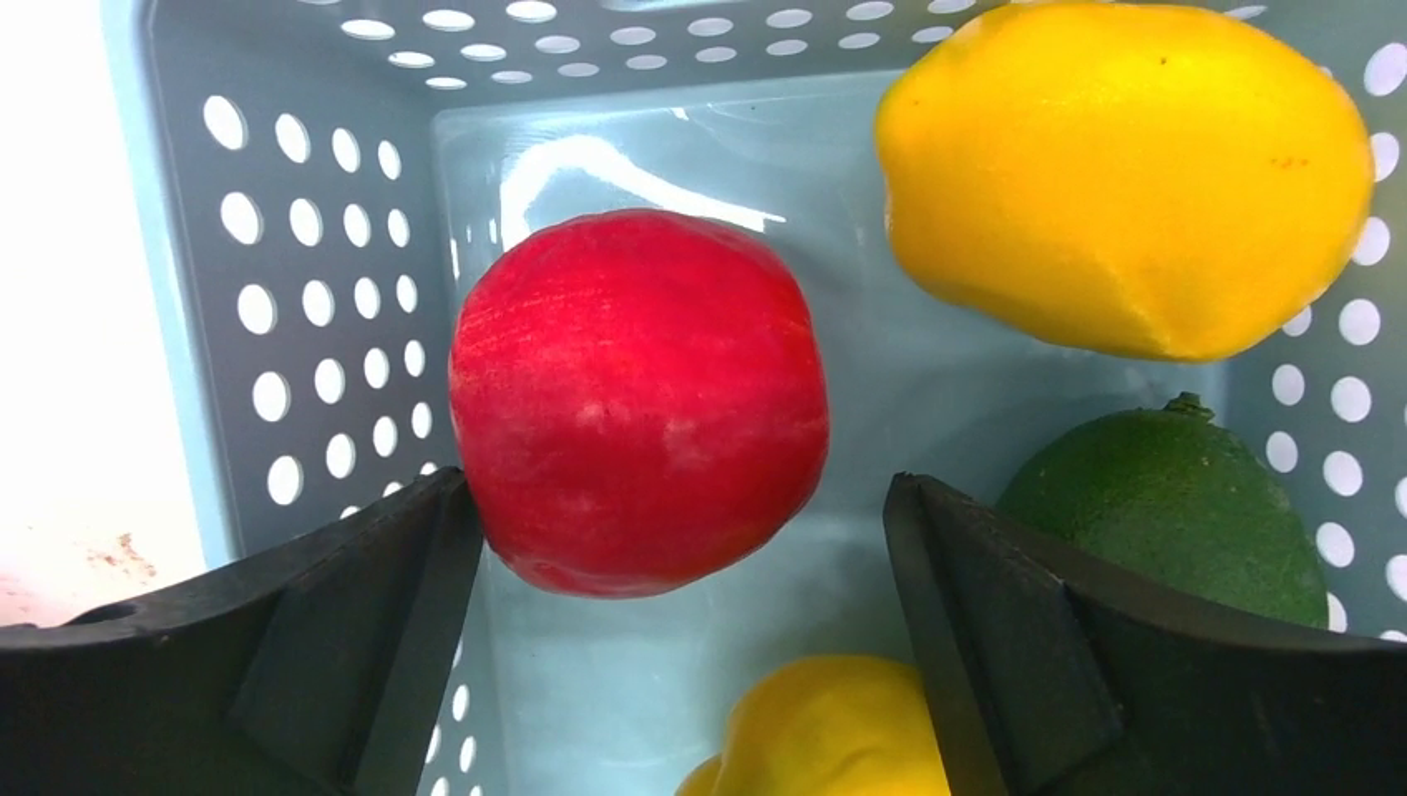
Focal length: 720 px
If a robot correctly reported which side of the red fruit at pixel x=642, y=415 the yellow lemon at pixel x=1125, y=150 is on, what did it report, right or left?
Right
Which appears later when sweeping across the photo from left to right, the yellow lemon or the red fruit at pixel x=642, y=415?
The yellow lemon
